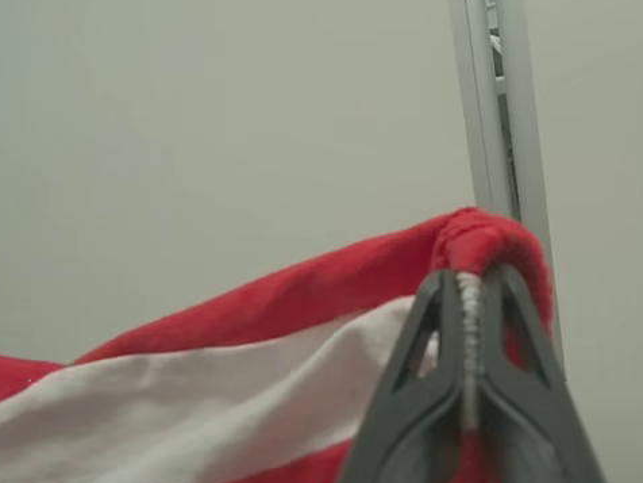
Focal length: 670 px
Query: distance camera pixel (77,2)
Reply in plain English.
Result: It's 954 millimetres away.
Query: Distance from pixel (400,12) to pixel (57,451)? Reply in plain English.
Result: About 632 millimetres.
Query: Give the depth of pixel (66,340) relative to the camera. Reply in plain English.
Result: Approximately 1061 millimetres.
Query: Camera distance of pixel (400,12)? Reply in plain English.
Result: Its depth is about 710 millimetres.
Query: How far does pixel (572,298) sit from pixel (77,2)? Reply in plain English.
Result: 748 millimetres
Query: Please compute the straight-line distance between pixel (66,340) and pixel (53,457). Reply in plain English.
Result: Around 946 millimetres, point to point.
